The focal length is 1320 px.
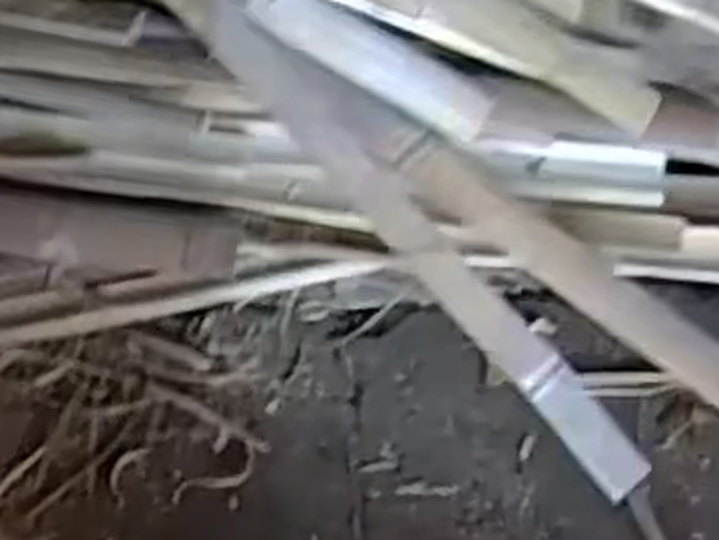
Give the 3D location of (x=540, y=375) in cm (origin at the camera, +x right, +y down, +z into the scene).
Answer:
(9.0, 5.3, 66.8)

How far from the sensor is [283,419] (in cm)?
93.2

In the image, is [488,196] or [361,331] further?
[361,331]

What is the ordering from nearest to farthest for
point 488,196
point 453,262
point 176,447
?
point 453,262 < point 488,196 < point 176,447

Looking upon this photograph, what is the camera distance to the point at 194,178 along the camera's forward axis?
89.5 cm

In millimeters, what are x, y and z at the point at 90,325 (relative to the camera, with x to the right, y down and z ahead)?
(-193, 40, 936)

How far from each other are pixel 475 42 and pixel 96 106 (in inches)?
10.03

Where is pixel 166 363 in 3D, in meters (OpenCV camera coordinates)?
(-0.139, 0.067, 0.941)

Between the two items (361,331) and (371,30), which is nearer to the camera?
(371,30)

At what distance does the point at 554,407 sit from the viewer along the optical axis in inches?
26.22

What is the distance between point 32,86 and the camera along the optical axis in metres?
0.864

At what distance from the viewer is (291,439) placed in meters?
0.923

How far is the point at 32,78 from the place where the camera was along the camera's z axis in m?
0.861

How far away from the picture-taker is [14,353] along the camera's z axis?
3.022 feet

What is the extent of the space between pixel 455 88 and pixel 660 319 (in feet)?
0.608

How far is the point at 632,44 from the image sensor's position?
942mm

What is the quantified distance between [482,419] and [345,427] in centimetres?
10.0

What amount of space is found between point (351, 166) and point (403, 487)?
0.985 feet

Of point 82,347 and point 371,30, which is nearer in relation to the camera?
point 371,30

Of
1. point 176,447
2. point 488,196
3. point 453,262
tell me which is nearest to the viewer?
point 453,262

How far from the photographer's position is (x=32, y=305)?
931 mm

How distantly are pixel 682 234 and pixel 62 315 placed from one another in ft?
1.420

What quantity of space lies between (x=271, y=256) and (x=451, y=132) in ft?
0.657
